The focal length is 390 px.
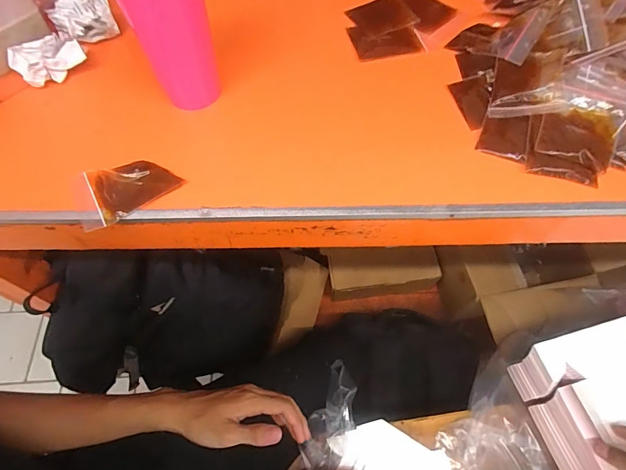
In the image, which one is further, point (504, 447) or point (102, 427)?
point (504, 447)

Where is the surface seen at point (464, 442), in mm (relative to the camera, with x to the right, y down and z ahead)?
(218, 299, 566)

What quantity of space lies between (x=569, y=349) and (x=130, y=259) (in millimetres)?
663

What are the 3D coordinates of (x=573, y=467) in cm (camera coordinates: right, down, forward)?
(34.8, 31.0, 52.7)

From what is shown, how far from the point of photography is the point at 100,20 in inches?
18.39

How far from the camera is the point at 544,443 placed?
567mm

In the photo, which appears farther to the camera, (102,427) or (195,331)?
(195,331)

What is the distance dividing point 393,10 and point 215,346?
661 mm

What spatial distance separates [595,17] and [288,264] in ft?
2.275

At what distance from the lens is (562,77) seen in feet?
1.343

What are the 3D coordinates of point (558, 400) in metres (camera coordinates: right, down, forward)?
(0.335, 0.225, 0.536)

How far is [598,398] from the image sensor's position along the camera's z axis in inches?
20.71

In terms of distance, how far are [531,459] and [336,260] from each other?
1.714 feet

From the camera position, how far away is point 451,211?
36.4cm

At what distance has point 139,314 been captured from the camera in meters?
0.665

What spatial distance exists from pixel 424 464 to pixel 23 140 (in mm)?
689

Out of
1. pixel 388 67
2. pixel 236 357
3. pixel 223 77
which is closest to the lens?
pixel 388 67

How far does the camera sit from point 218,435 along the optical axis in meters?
0.423

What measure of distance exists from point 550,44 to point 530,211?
8.00 inches

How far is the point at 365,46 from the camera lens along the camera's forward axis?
1.555ft

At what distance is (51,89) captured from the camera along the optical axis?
0.453 m

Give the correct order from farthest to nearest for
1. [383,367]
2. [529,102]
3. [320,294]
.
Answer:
[320,294] → [383,367] → [529,102]

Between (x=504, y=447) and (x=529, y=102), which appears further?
(x=504, y=447)
